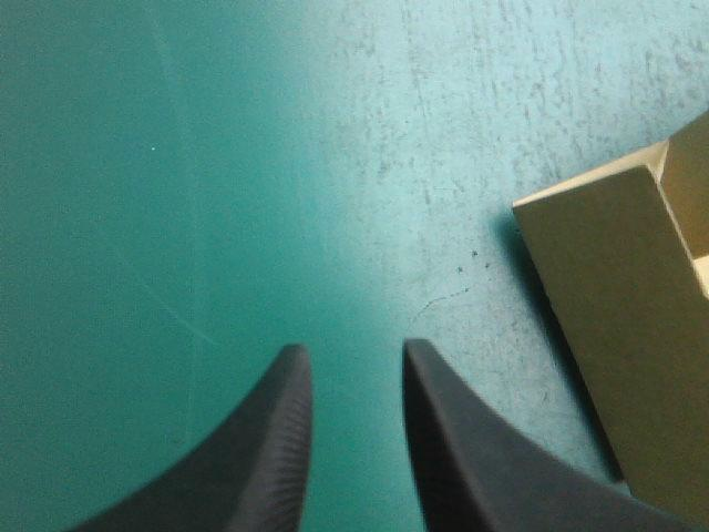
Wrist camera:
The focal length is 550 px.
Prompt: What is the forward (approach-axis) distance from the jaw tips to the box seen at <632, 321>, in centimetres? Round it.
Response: 14 centimetres

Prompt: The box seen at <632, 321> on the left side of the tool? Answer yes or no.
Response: No

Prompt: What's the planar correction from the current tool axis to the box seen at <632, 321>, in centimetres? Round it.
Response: Right: 14 centimetres / down: 6 centimetres

